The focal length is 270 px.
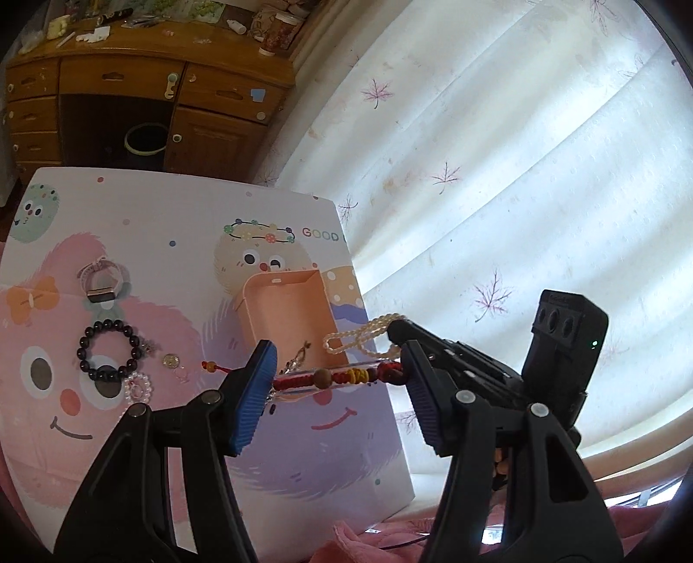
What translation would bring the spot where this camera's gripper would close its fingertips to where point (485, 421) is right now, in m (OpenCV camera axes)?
(0.042, 0.007, -0.071)

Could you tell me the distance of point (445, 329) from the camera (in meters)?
0.367

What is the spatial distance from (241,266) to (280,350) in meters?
0.147

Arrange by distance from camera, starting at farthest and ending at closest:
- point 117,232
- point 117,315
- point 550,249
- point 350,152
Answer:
1. point 350,152
2. point 117,232
3. point 117,315
4. point 550,249

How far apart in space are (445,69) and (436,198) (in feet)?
0.856

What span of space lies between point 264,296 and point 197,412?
0.354m

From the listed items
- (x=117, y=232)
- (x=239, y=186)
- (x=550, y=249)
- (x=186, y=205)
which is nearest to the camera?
(x=550, y=249)

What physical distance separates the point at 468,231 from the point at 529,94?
0.248 metres

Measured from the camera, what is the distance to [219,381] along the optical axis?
31.2cm

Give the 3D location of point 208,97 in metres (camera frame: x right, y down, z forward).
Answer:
(-0.423, -0.569, 0.646)

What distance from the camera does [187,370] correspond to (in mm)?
295

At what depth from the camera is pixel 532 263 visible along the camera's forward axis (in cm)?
25.3

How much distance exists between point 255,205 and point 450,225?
35.5 cm

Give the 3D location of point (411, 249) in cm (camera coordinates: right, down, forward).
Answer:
(12.1, -4.3, 44.4)

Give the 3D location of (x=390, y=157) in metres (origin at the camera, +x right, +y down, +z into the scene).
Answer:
(0.093, -0.216, 0.457)

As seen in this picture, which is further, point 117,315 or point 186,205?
point 186,205

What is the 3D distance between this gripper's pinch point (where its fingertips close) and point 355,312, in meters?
0.379

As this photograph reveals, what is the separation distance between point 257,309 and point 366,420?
0.857ft

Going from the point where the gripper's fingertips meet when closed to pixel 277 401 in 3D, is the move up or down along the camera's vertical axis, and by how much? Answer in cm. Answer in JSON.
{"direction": "down", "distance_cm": 14.6}

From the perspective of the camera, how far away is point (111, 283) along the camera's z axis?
27.2cm

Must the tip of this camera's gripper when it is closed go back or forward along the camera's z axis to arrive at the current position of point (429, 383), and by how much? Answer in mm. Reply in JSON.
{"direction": "back", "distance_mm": 47}

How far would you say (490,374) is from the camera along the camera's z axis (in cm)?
13.3

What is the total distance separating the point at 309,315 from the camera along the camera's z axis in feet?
1.446

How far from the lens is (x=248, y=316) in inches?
13.09

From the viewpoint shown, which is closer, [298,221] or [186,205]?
[186,205]

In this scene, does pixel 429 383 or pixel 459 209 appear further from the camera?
pixel 459 209

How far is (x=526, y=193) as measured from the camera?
0.809ft
